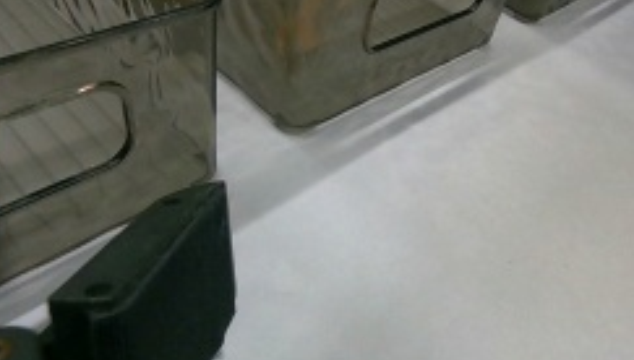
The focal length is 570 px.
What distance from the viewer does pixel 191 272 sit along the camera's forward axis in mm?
85

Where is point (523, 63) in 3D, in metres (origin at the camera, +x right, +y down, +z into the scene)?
(0.117, -0.066, 0.306)

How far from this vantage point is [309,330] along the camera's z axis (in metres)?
0.183

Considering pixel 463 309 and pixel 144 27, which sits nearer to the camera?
pixel 144 27

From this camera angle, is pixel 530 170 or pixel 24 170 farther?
pixel 530 170

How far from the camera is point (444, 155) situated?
9.72 inches

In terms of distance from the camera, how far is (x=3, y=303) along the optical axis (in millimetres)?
180

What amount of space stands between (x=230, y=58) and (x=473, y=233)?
0.127 meters

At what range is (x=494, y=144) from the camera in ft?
0.841

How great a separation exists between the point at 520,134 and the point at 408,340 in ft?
0.424

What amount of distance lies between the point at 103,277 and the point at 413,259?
148 millimetres

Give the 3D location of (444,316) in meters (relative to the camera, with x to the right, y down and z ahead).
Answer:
(0.044, 0.047, 0.191)

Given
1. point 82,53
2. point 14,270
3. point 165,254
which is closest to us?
point 165,254

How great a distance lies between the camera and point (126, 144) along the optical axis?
17.9cm

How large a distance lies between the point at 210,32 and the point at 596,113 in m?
0.210

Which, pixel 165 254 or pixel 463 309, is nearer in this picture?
pixel 165 254

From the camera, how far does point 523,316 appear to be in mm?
193

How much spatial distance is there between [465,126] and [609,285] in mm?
97

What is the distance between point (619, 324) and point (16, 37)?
0.275 metres

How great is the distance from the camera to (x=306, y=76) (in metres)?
0.223

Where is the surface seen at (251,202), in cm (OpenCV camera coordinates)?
(-2.3, 0.8, 21.7)

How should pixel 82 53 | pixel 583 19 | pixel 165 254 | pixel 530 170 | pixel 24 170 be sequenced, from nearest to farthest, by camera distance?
pixel 165 254, pixel 82 53, pixel 24 170, pixel 530 170, pixel 583 19

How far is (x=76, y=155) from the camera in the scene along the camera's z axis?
22.1 cm
